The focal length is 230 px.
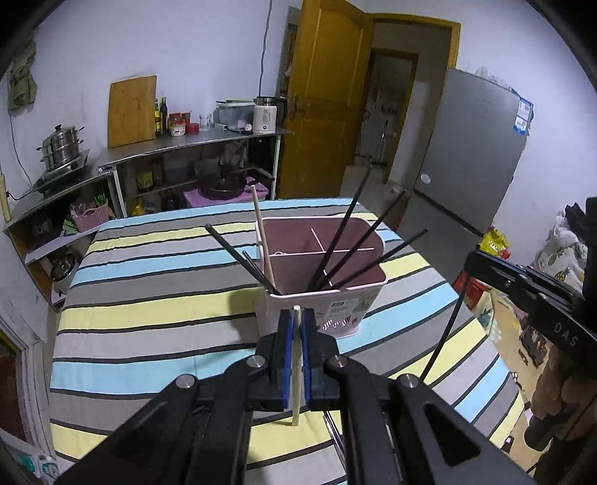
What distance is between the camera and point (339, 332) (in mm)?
307

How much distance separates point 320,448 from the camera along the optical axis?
0.189 meters

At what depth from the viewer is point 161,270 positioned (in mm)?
349

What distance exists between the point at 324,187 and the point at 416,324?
1.914m

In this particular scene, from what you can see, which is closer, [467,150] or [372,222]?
[372,222]

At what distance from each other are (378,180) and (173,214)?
305.0 centimetres

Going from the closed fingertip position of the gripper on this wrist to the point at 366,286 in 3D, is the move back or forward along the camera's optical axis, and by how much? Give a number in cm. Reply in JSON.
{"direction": "forward", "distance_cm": 11.4}

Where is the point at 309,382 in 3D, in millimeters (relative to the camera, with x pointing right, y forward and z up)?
(5, 71, -44)

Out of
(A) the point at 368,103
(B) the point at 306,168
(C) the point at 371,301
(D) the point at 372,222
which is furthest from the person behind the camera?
(A) the point at 368,103

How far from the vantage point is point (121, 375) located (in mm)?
203

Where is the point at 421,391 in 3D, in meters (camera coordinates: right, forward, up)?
(0.042, 0.058, -0.045)

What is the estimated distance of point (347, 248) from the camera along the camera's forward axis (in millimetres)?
313

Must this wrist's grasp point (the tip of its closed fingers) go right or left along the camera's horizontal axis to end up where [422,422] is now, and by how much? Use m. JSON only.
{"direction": "right", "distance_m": 0.036}

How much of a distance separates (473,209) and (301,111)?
1270mm

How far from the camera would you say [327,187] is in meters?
2.122

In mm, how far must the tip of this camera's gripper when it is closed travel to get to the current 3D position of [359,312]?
178

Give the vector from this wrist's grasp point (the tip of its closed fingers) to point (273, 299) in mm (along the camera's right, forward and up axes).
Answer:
(-21, 88, -6)

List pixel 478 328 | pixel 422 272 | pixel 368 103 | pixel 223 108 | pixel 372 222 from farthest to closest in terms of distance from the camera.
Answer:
pixel 368 103 > pixel 223 108 > pixel 372 222 > pixel 422 272 > pixel 478 328

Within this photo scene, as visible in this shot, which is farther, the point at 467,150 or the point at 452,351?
the point at 467,150

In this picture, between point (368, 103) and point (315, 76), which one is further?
point (368, 103)

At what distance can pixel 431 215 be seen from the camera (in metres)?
1.090

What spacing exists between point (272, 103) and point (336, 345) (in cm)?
143.2

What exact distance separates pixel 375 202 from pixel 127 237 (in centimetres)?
239.3

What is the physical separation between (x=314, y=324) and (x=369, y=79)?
12.714ft

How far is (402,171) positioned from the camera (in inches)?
107.06

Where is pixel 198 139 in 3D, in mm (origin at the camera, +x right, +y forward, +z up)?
(-524, 1052, 634)

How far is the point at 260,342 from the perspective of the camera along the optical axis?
0.094 m
